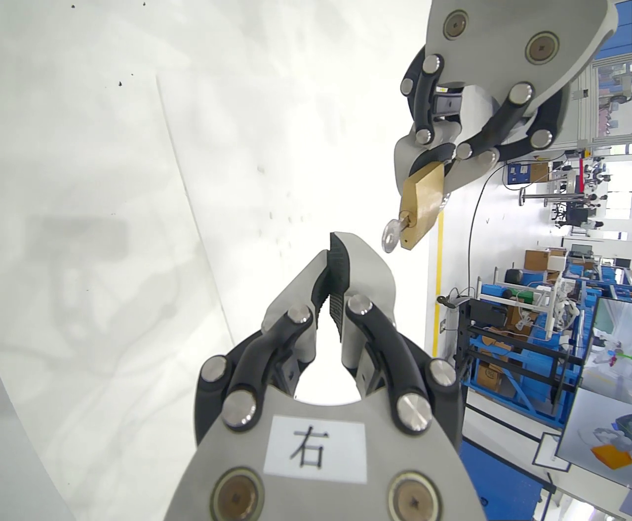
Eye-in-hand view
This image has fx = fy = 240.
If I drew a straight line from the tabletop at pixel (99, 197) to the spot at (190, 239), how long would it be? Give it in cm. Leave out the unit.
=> 7.7
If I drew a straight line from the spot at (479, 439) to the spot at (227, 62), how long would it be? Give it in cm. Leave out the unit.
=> 403.6
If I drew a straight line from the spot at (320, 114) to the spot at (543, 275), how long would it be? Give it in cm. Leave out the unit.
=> 502.9
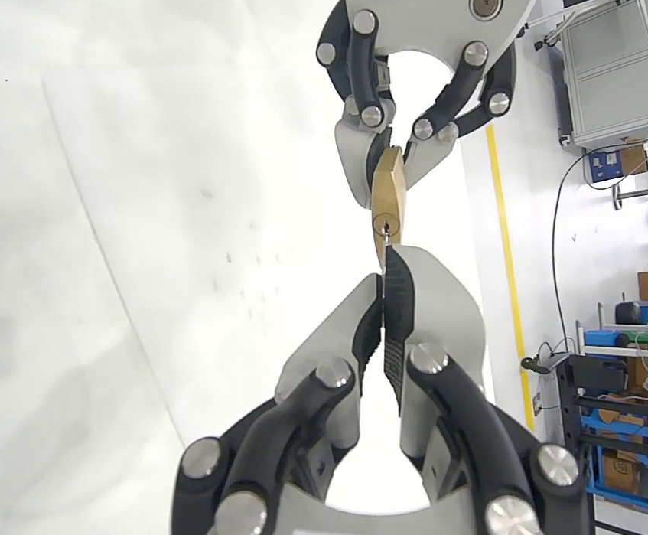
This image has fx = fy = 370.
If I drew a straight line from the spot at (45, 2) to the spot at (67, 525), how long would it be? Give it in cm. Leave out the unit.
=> 32.6
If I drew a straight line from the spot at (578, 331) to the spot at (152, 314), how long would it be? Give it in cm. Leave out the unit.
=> 330.4
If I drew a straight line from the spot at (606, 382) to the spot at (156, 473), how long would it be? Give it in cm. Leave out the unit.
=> 248.9
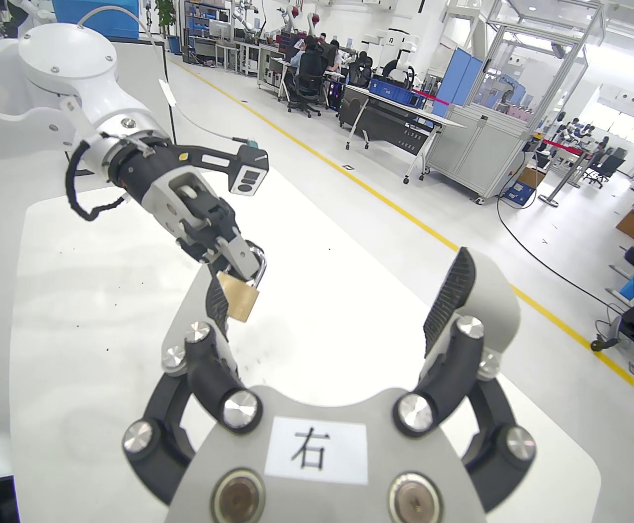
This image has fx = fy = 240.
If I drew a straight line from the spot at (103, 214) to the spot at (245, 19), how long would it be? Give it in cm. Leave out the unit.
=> 673.7
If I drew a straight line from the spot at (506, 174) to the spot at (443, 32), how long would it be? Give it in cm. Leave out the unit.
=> 524.6
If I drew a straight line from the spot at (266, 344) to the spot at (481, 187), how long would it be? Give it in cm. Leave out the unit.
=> 336.5
